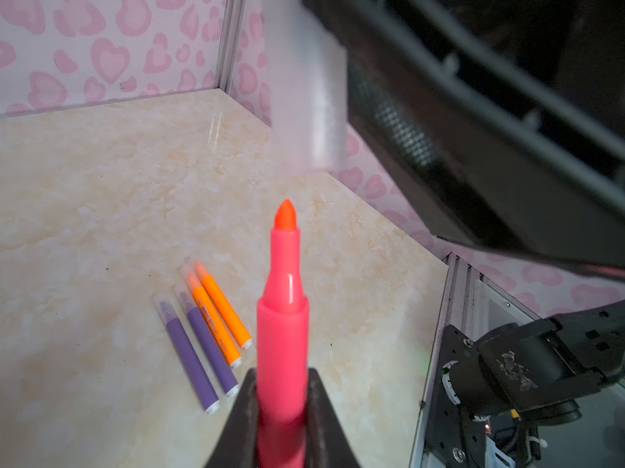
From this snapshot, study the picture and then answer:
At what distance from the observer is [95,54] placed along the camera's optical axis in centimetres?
43.4

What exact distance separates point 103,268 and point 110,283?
2.1 cm

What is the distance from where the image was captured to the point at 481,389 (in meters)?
0.348

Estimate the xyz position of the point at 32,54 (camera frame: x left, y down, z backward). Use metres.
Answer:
(0.442, -0.266, -0.361)

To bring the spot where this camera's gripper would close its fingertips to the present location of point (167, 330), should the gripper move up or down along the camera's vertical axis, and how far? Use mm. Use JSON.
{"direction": "down", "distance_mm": 49}

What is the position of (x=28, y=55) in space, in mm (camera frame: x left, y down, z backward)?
(445, -263, -357)

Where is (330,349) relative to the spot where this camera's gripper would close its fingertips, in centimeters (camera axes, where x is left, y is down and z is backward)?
(-3.4, 9.3, -26.2)

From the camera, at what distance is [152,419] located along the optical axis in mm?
226

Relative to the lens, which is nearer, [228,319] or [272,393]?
[272,393]

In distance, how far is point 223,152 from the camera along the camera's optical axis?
20.50 inches

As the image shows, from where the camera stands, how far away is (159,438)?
22.1cm

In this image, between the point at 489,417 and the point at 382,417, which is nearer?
the point at 382,417

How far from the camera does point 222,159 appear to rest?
0.504m

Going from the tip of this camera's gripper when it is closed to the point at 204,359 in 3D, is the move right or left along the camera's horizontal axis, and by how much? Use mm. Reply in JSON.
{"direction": "left", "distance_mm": 107}

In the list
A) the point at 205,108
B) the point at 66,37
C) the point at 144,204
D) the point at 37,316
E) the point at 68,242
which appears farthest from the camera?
the point at 205,108

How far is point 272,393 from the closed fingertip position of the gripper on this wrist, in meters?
0.023

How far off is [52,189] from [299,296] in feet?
1.398

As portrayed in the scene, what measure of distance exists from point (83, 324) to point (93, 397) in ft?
0.229

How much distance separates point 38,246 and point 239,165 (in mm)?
335

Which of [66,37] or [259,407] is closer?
[259,407]

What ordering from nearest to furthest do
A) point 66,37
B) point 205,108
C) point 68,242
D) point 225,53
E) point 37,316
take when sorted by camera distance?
point 37,316
point 68,242
point 66,37
point 205,108
point 225,53

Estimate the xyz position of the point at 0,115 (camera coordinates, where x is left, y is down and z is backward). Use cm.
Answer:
(49.5, -17.6, -35.6)

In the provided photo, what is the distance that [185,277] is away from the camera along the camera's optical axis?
31.7 centimetres

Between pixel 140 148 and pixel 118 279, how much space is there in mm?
251

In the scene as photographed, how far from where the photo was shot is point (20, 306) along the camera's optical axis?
226 millimetres

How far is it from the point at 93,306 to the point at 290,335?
0.298 m

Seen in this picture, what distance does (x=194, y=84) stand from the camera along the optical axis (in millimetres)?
656
